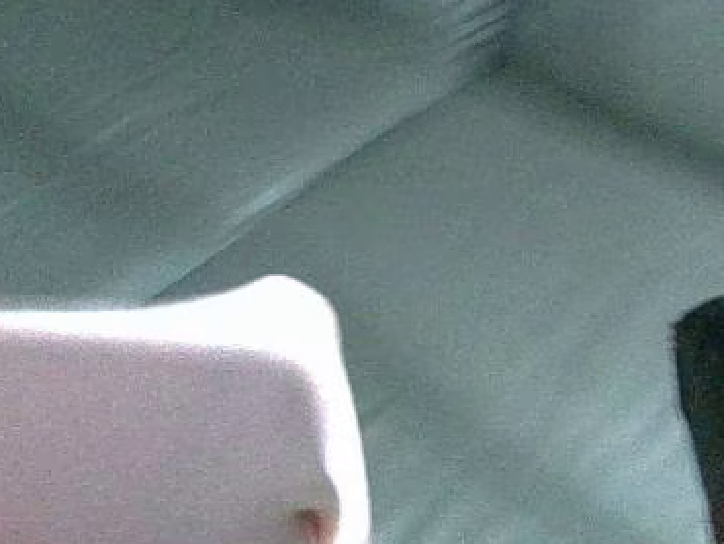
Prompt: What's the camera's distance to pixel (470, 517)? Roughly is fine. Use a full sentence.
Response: By my estimate, pixel (470, 517) is 15 inches from the camera.

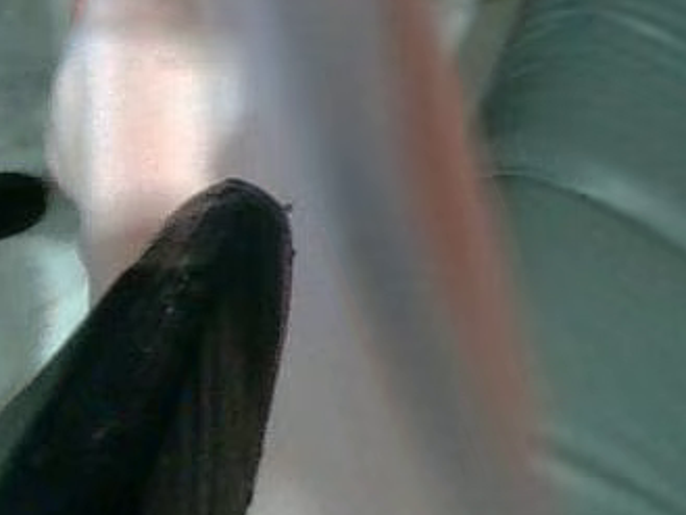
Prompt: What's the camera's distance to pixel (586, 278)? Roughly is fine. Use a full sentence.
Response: By my estimate, pixel (586, 278) is 20 inches from the camera.

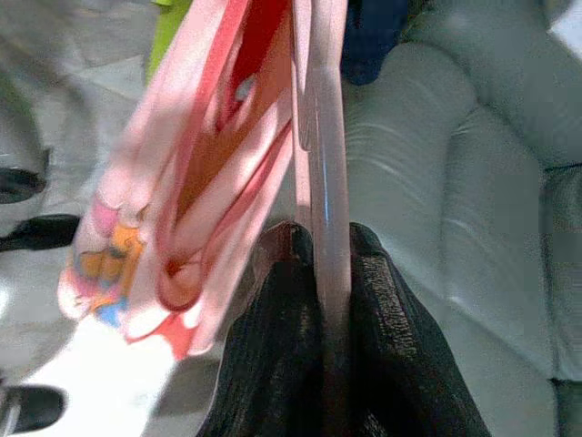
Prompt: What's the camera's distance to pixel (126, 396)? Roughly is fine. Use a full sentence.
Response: By my estimate, pixel (126, 396) is 25 inches from the camera.

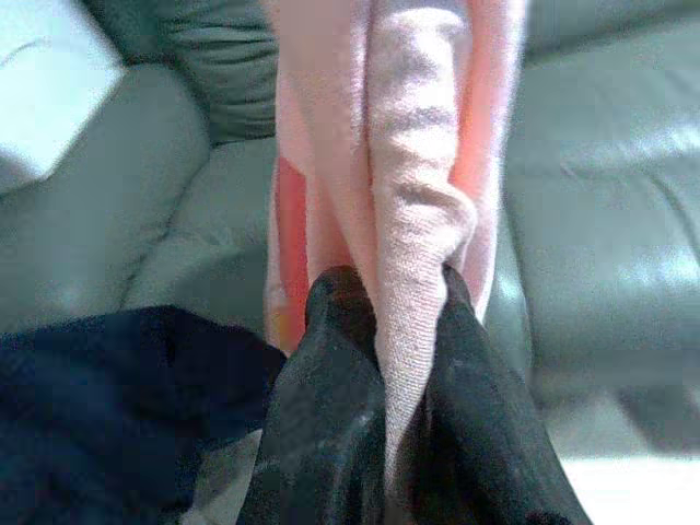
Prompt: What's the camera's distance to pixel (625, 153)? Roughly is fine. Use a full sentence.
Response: By my estimate, pixel (625, 153) is 21 inches from the camera.

